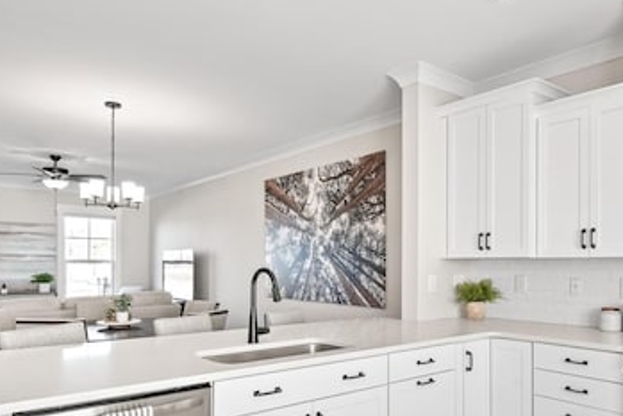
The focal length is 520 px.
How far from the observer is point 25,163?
747 centimetres

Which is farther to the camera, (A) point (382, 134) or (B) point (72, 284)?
(B) point (72, 284)

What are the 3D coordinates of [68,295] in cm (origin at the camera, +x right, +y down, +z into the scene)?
(-415, 157, 954)

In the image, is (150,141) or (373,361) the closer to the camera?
(373,361)

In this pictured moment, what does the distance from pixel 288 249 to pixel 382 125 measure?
6.26 feet

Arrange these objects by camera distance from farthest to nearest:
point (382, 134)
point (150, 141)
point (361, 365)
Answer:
point (150, 141) → point (382, 134) → point (361, 365)

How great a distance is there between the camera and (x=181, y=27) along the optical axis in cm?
333

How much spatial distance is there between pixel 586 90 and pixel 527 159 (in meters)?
0.64

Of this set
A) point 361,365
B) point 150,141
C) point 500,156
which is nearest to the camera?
point 361,365

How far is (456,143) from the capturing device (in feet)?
12.1

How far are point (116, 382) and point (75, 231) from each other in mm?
8605

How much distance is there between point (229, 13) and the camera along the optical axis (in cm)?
312

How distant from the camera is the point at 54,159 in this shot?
264 inches

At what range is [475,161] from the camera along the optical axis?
11.6 feet

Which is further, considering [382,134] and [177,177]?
[177,177]

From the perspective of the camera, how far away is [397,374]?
255 cm

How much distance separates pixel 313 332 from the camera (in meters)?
3.15

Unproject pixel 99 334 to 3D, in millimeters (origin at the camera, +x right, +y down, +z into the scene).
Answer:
(-1817, 1123, 4703)

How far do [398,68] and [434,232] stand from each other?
1188mm

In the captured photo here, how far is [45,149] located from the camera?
21.8ft

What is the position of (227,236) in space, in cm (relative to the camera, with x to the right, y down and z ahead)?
(-112, 43, 746)

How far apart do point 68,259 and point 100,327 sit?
5.04 metres

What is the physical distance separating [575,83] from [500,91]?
512 mm
